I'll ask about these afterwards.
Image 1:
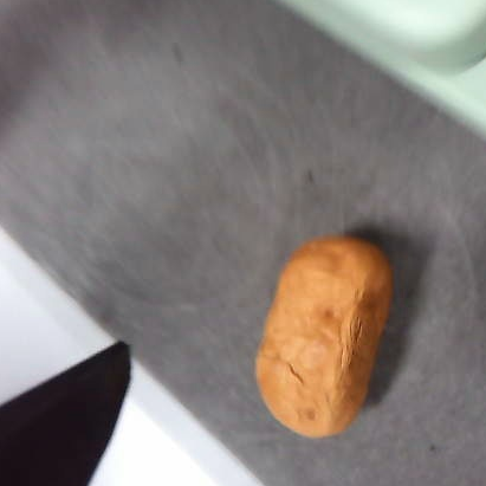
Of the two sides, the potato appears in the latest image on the right.
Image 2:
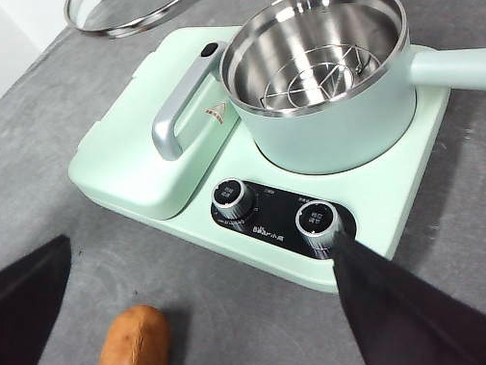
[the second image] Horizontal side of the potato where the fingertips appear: right
